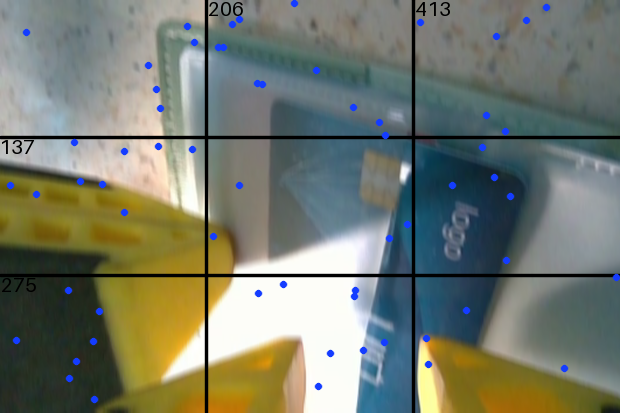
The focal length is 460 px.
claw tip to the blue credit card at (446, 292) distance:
22 mm.
